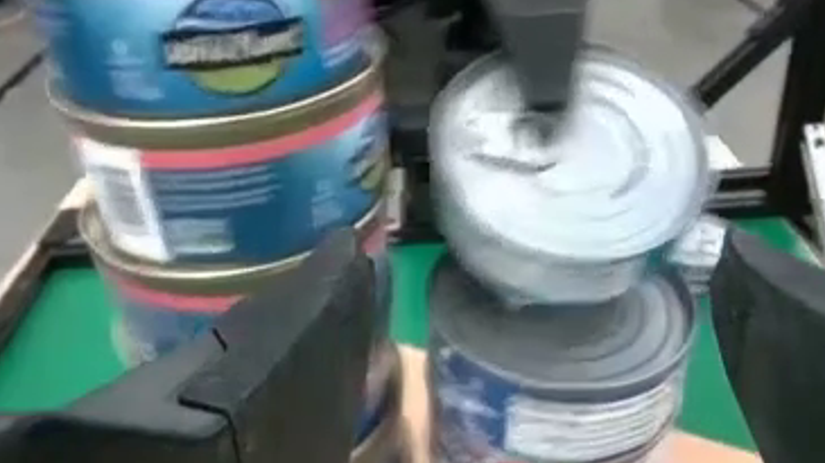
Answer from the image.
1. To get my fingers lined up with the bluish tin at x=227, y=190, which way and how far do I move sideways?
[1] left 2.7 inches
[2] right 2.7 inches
1
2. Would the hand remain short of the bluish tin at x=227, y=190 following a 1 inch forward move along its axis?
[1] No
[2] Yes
2
